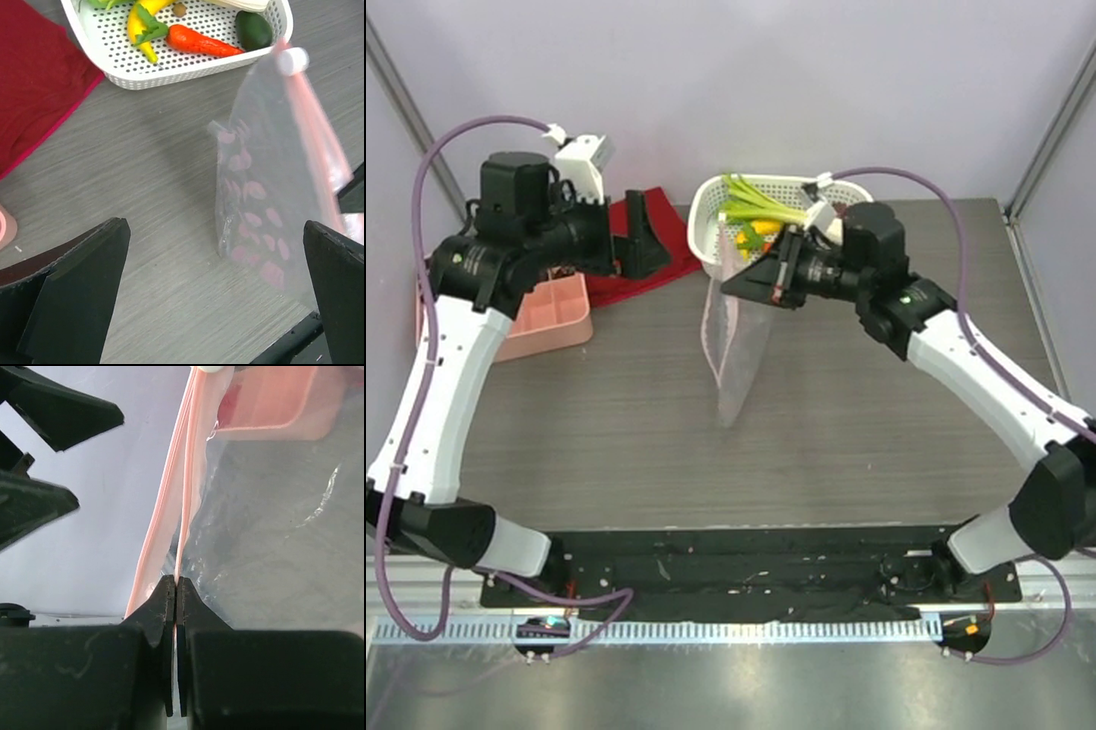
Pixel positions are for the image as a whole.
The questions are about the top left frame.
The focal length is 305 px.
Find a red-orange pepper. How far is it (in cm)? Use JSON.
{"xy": [201, 43], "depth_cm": 51.6}
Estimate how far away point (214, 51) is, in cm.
52.8
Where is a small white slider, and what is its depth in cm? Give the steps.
Pixel: (290, 59)
Edge pixels: (277, 66), (308, 56)
Size in the image = sqrt((308 - 277)**2 + (66 - 56)**2) = 33 px
Actual size ~ 1.9 cm
Distance from the camera = focal length * actual size / size in the image = 305 * 1.9 / 33 = 17.6 cm
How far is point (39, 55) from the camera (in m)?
0.431
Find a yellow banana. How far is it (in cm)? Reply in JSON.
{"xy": [136, 20], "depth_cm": 48.6}
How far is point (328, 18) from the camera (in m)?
0.669
